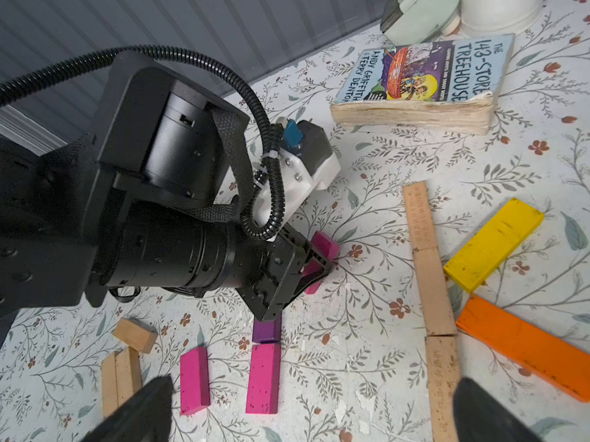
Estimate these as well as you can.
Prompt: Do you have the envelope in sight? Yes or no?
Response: no

Prompt: Locate an orange block with one point.
Response: (528, 346)

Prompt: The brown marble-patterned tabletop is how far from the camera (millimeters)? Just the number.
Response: no brown marble-patterned tabletop visible

Prompt: Find the yellow block. Give the pixel, then the depth in millimeters.
Response: (493, 242), 263 mm

